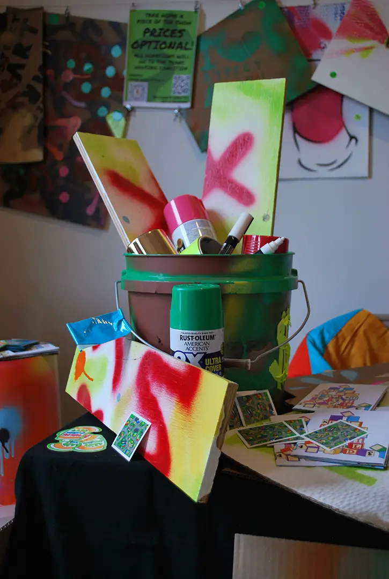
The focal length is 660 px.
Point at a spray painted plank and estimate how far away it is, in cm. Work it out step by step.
Position in the image: (161, 404)
Edges: (83, 349), (219, 455)
Apparent size = sqrt((219 - 83)**2 + (455 - 349)**2) = 172 px
Real size ~ 23.9 cm
Distance from the camera = focal length * real size / apparent size = 660 * 23.9 / 172 = 91.7 cm
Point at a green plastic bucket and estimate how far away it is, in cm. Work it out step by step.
Position in the image: (241, 309)
Edges: (126, 267), (286, 336)
Apparent size = sqrt((286 - 126)**2 + (336 - 267)**2) = 174 px
Real size ~ 27.8 cm
Distance from the camera = focal length * real size / apparent size = 660 * 27.8 / 174 = 105.4 cm
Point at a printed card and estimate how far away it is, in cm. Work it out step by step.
Position in the image: (293, 460)
Edges: (274, 451), (339, 465)
Apparent size = sqrt((339 - 274)**2 + (465 - 451)**2) = 66 px
Real size ~ 9.0 cm
Distance from the camera = focal length * real size / apparent size = 660 * 9.0 / 66 = 90.0 cm
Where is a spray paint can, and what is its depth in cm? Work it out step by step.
Position in the image: (198, 326)
Edges: (191, 283), (204, 369)
Apparent size = sqrt((204 - 191)**2 + (369 - 283)**2) = 87 px
Real size ~ 12.5 cm
Distance from the camera = focal length * real size / apparent size = 660 * 12.5 / 87 = 94.8 cm
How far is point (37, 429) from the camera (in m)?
1.53
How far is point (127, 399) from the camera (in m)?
0.99
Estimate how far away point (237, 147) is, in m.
1.25
